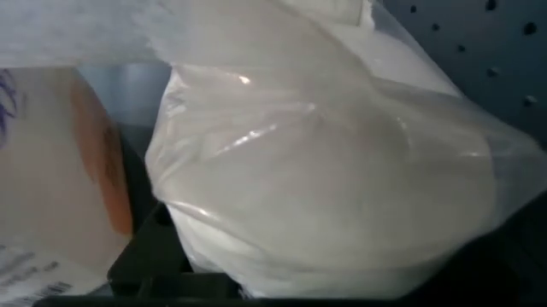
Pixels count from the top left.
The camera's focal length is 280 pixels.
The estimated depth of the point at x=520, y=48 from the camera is 151 millimetres.
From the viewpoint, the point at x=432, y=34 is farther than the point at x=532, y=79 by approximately 50 millimetres.
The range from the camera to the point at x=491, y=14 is 163 millimetres.
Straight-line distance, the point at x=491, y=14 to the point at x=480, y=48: 18 millimetres.
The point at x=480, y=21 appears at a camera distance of 168 millimetres.
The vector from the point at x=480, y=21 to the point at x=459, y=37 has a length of 14 millimetres.
